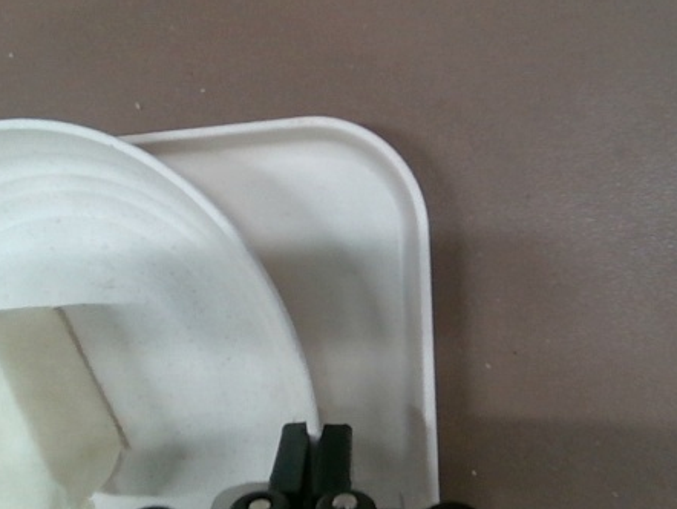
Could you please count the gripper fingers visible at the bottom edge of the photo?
There are two gripper fingers visible.
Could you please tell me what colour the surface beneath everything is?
The surface is a plain brown, with a few tiny pale specks on it.
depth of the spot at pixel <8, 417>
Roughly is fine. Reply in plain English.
The depth of the spot at pixel <8, 417> is 16 cm.
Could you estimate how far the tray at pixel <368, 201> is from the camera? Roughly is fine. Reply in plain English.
The tray at pixel <368, 201> lies at roughly 17 cm from the camera.
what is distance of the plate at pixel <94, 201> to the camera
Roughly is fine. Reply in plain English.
The plate at pixel <94, 201> sits 19 cm from the camera.
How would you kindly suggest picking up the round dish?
Please grip it gently by the rim and keep it level so that what's inside doesn't slide out.
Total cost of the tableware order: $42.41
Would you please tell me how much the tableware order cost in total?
The tableware order cost $42.41 in total.
